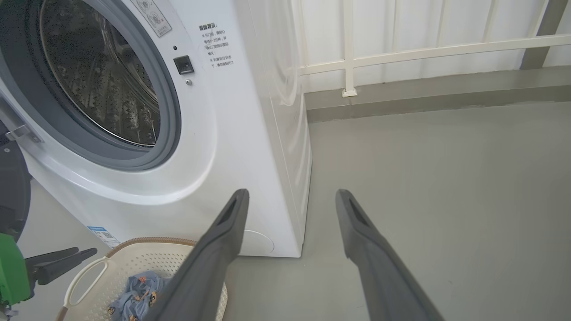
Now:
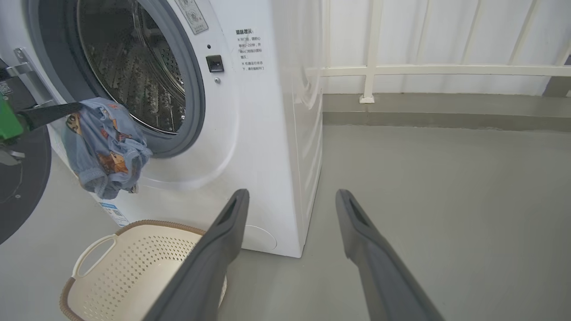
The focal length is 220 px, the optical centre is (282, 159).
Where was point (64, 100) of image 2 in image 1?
[37, 125]
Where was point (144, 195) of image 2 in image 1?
[132, 212]
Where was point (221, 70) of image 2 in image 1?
[191, 71]
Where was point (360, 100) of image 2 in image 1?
[343, 94]
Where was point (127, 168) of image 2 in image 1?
moved
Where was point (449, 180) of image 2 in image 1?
[439, 161]
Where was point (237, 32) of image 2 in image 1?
[200, 28]
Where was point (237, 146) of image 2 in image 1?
[218, 148]
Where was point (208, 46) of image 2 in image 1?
[175, 47]
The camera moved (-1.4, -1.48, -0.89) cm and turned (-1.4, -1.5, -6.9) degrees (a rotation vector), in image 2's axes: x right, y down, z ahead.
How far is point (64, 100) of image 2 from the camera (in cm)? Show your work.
In image 1: (37, 125)
Lens distortion: too large to triangulate
Depth by eye ≈ 40.2 cm
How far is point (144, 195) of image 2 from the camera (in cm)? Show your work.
In image 1: (132, 212)
Lens distortion: small
Corrected for the turn = (132, 212) rotated by (1.4, 1.5, 6.9) degrees = (136, 188)
Parallax in x = 136 - 144 = -8 px, too small to triangulate
Depth by eye ≈ 48.8 cm
